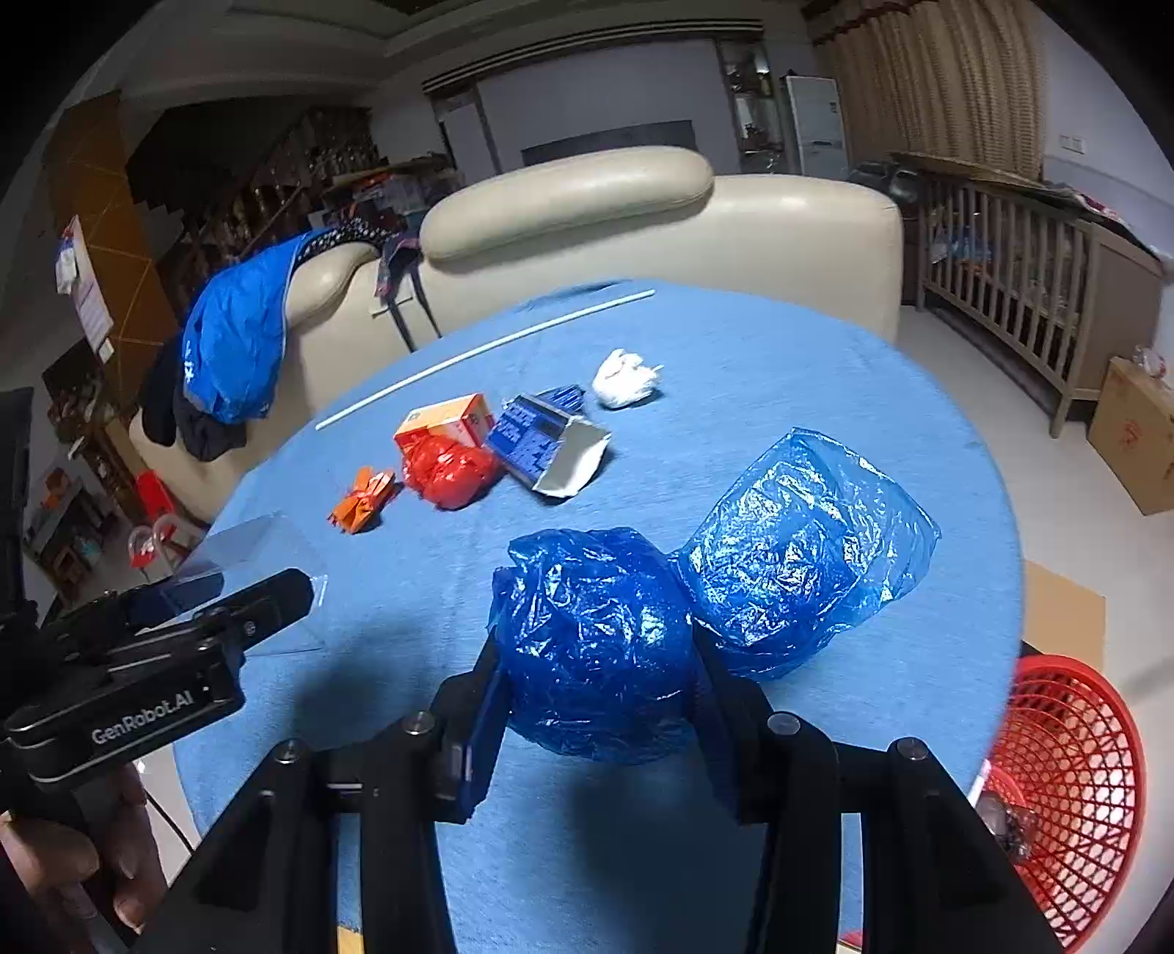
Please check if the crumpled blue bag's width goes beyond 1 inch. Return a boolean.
True

